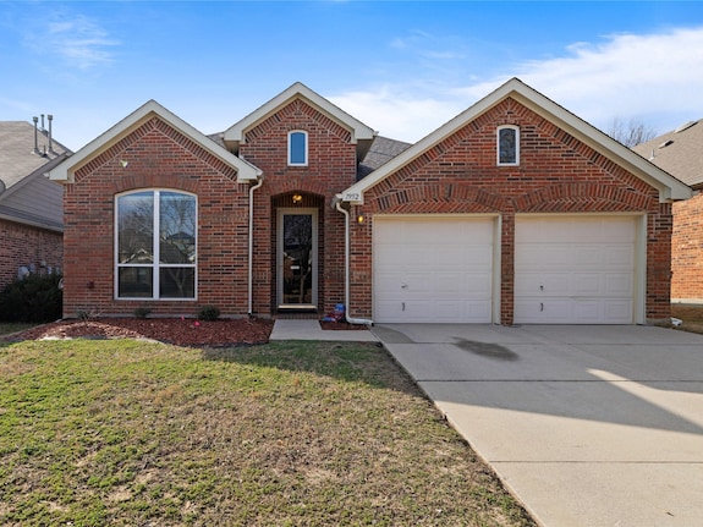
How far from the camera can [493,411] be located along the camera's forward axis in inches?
158

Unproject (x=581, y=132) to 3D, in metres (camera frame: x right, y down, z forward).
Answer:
(4.90, -2.80, 8.67)

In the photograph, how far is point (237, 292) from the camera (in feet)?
28.9

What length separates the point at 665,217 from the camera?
28.6ft

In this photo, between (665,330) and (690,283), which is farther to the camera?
(690,283)

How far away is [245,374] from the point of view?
4962 millimetres

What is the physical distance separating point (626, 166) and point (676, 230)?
5.94 meters

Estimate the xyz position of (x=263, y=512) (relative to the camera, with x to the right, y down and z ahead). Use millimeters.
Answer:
(-540, 1525, 2430)

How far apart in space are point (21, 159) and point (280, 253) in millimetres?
9985

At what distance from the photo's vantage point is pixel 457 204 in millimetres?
8753

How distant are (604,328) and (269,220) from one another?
769 cm

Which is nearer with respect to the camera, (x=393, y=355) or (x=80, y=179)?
(x=393, y=355)

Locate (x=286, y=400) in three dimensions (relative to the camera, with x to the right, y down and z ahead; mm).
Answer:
(-685, 1439, 4182)

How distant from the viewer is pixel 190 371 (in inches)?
200

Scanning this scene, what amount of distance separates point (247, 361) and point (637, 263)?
27.8ft

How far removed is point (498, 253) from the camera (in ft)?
28.9

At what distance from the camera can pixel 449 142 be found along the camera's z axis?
28.8 feet

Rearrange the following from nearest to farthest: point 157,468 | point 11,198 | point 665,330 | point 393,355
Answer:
1. point 157,468
2. point 393,355
3. point 665,330
4. point 11,198

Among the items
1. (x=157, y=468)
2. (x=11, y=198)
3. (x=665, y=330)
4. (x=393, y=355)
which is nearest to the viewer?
(x=157, y=468)

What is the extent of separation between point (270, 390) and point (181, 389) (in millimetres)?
1000

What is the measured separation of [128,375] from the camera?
485 centimetres

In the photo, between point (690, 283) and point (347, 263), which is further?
point (690, 283)

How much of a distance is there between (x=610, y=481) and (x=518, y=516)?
34.3 inches
